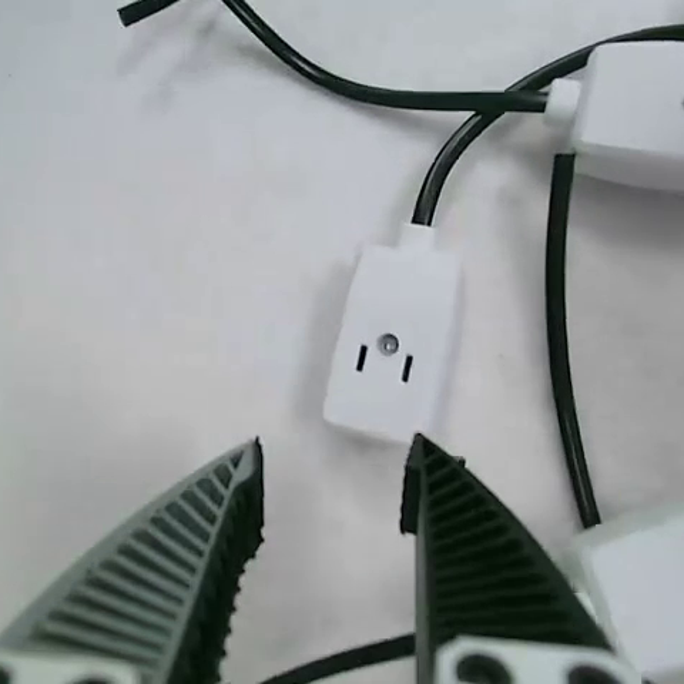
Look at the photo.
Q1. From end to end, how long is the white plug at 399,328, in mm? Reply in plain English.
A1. The physical length of the white plug at 399,328 comes to roughly 62 mm.

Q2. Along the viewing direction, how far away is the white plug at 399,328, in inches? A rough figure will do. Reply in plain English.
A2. The white plug at 399,328 lies at roughly 7 in from the camera.

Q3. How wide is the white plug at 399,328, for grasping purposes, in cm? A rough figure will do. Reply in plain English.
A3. The real-world width of the white plug at 399,328 is close to 3 cm.

